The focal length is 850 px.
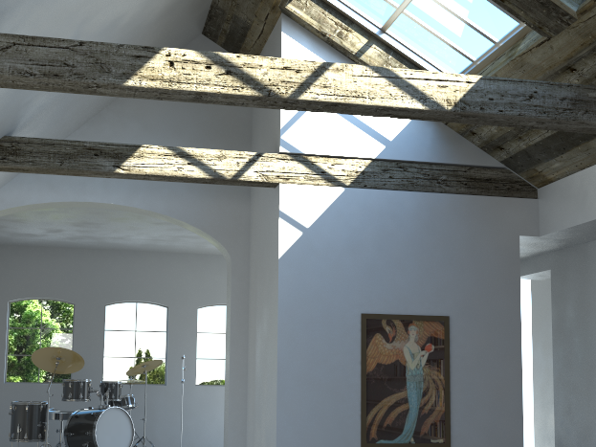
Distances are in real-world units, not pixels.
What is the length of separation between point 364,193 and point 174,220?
6.41 feet

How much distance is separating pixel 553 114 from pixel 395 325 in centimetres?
228

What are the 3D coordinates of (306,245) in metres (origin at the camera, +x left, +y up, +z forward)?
(-0.07, -0.17, 6.67)

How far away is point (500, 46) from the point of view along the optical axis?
20.4ft

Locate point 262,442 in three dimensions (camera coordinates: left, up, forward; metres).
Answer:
(0.29, -1.79, 6.83)

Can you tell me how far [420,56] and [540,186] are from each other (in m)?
1.47

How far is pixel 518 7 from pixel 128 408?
7.55m

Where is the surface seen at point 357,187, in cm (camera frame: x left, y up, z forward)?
(-47, 29, 687)

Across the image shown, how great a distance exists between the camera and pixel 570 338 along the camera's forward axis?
7.57 metres

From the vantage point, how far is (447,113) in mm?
4982

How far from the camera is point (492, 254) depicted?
7.03 meters

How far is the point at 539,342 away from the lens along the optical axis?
400 inches

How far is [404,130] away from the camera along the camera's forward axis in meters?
7.03

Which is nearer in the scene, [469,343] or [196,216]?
[469,343]

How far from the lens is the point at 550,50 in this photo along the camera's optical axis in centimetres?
555

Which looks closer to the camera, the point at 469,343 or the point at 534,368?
the point at 469,343

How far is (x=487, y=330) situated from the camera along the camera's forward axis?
690cm

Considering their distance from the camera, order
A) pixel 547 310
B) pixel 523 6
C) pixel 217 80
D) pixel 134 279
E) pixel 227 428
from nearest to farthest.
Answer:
pixel 217 80 → pixel 523 6 → pixel 227 428 → pixel 547 310 → pixel 134 279

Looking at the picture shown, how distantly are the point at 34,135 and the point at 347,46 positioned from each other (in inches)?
103

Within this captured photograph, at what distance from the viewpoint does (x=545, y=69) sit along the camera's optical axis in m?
5.75

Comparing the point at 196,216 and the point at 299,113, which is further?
the point at 196,216

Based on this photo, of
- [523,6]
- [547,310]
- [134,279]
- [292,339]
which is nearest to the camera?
[523,6]

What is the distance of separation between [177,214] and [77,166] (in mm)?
1538
